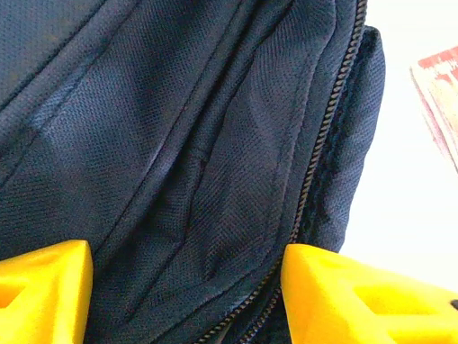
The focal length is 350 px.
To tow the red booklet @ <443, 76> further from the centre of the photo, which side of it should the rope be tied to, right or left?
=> right
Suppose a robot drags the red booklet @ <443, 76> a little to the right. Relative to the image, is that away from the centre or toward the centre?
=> away from the centre
